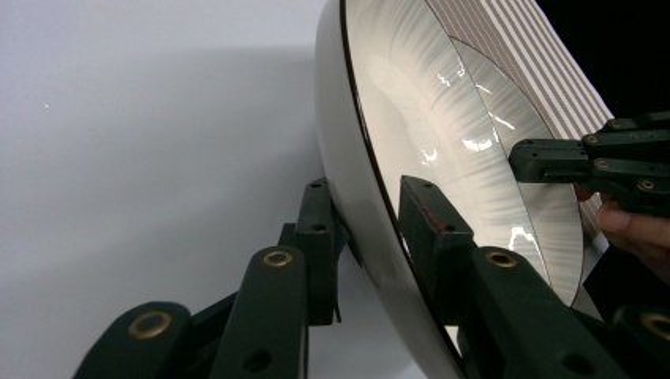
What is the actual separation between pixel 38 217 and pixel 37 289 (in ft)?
0.083

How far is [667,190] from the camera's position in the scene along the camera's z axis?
180 mm

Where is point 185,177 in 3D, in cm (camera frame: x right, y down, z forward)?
(-6.6, -0.5, 15.0)

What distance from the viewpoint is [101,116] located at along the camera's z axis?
0.142 metres

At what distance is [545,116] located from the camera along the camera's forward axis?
0.338 metres

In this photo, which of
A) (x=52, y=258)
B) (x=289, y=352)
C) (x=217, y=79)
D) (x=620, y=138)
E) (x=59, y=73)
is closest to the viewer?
(x=289, y=352)

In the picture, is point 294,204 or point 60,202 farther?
point 294,204

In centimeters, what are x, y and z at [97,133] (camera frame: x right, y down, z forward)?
(-9.7, -2.3, 13.9)

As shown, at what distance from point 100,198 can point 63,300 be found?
3.8 cm

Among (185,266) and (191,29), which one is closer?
(185,266)

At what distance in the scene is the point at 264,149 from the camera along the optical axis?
0.174 metres

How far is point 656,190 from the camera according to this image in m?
0.181

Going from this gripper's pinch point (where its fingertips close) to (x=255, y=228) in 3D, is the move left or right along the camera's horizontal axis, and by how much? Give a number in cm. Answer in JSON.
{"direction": "left", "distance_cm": 4.6}

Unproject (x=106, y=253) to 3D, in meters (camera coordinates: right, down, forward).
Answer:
(-0.085, 0.024, 0.126)

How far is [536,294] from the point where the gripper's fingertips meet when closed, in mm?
60

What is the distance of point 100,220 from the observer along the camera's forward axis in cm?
12.9

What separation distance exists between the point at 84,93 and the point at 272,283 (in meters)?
0.133

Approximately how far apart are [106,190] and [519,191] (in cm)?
21.8

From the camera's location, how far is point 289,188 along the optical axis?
0.173 m

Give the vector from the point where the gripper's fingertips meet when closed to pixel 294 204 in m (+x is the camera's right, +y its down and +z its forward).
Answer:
(-0.030, 0.000, 0.058)

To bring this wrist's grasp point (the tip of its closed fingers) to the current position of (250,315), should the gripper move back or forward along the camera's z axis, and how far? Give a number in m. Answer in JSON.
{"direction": "back", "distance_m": 0.057}

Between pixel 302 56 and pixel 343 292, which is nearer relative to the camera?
pixel 343 292

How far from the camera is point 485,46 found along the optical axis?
0.328 meters

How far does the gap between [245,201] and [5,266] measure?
84 millimetres

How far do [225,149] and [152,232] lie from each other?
1.97 inches

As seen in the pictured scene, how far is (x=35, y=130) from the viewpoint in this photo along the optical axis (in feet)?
0.422

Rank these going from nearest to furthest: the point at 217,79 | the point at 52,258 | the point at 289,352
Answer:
the point at 289,352 → the point at 52,258 → the point at 217,79
